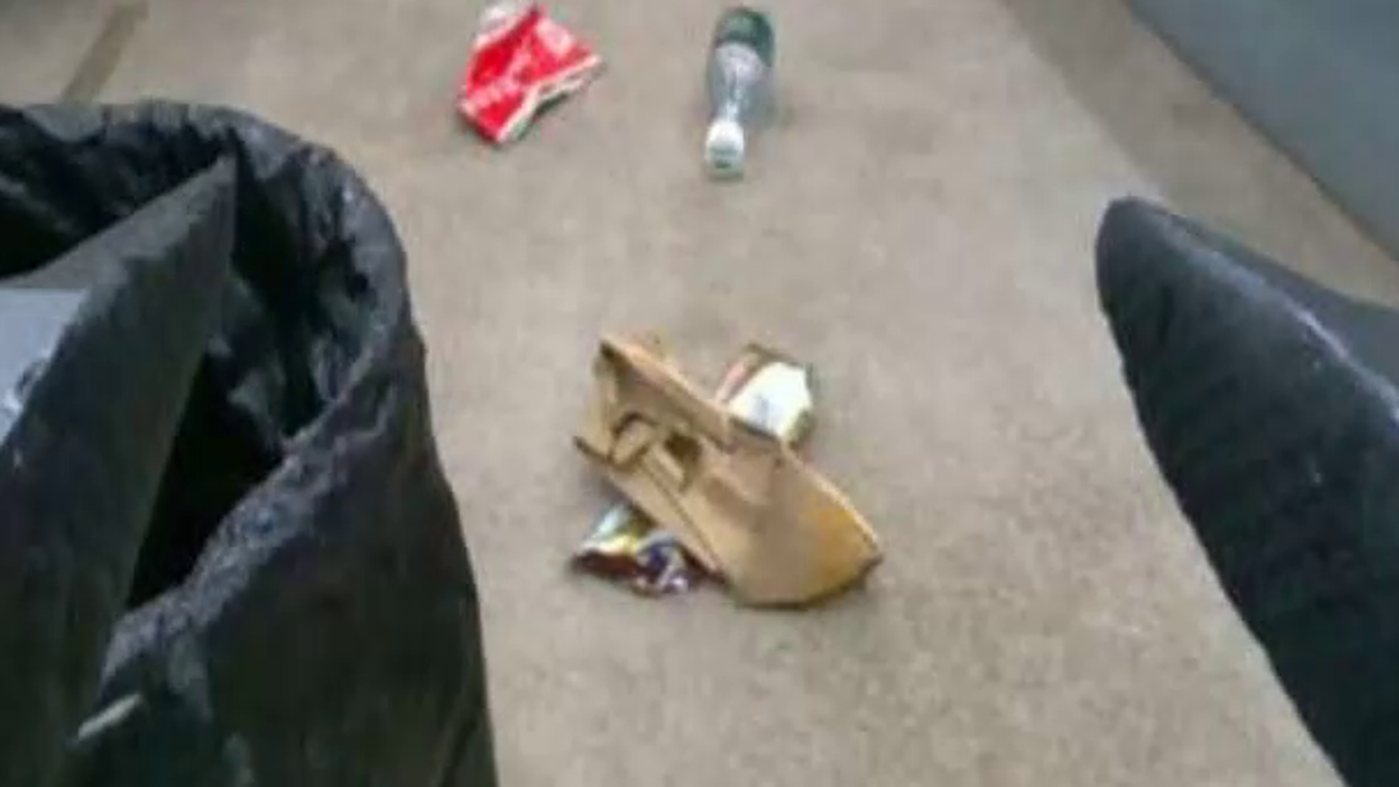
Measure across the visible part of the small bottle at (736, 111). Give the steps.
Physical span ≈ 14.4 cm
Edge pixels: (729, 179), (747, 7)
Span in pixels = √((747 - 729)² + (179 - 7)²) = 173 px
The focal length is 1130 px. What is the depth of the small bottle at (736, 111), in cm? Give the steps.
Distance from the camera = focal length × physical span / span in pixels = 1130 × 14.4 / 173 = 94.1 cm
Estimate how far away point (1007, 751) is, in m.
0.544
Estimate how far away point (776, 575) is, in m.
0.610
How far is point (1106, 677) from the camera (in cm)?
57.2
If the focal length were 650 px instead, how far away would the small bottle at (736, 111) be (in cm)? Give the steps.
Distance from the camera = focal length × physical span / span in pixels = 650 × 14.4 / 173 = 54.1 cm
